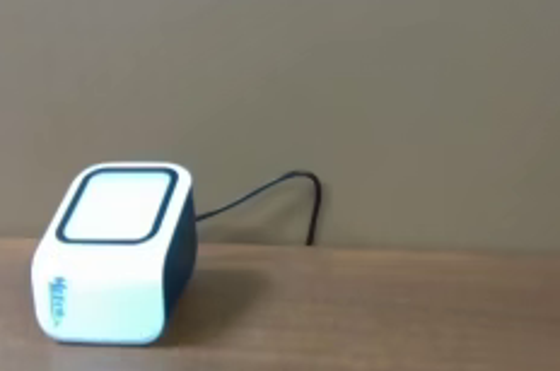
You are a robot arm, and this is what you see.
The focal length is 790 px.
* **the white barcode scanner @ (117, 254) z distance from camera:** 49.7 cm
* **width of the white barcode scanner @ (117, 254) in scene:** 10.5 cm
